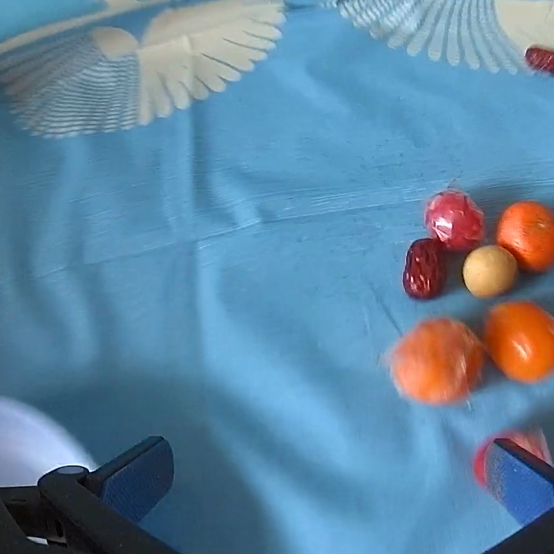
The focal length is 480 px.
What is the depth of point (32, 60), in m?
0.322
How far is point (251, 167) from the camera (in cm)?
27.6
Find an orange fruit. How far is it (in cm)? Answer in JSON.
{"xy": [526, 342], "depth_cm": 20.0}
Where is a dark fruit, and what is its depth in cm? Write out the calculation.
Pixel: (426, 255)
Edge pixels: (424, 238), (424, 299)
Size in the image = 299 - 238 = 61 px
True size: about 3.1 cm
Distance = focal length * true size / size in the image = 480 * 3.1 / 61 = 24.4 cm
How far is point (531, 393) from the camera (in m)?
0.214
